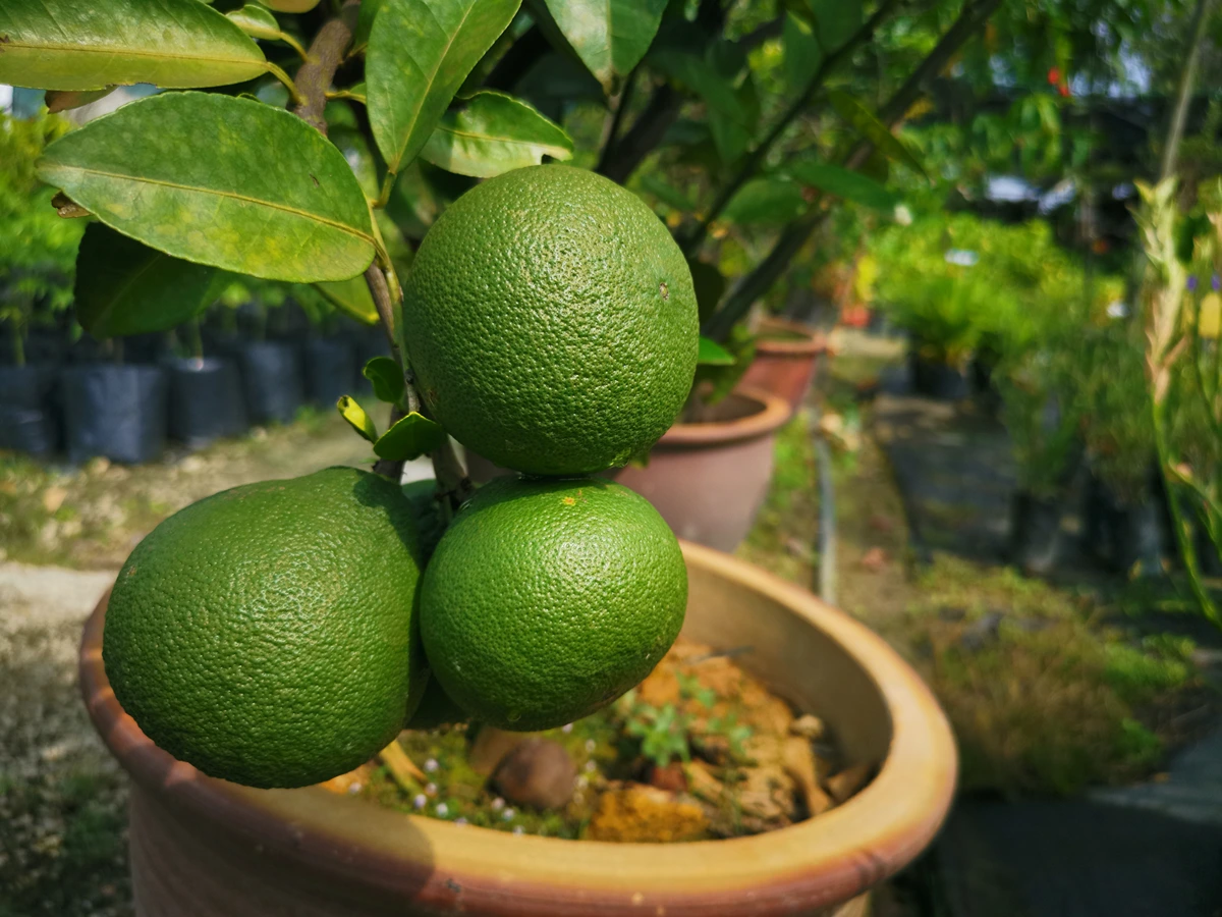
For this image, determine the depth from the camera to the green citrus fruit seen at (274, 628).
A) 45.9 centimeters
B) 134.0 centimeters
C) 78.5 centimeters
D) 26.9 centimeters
D)
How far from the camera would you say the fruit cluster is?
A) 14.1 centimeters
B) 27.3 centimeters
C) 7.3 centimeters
B)
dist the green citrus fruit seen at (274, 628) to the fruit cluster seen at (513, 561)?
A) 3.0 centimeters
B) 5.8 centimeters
B)
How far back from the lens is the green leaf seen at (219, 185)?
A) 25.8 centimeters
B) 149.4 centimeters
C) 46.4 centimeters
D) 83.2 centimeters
A)
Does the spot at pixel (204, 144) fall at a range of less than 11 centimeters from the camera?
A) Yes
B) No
B)
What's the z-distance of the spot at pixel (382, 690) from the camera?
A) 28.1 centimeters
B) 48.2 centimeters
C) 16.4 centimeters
A)
